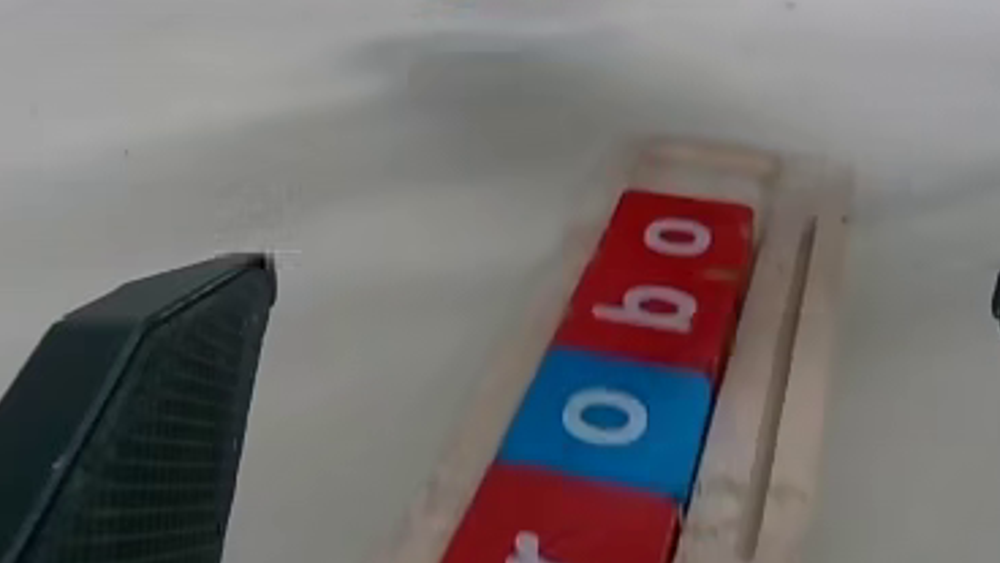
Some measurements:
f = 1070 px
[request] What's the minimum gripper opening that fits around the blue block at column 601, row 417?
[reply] It measures about 30 millimetres.
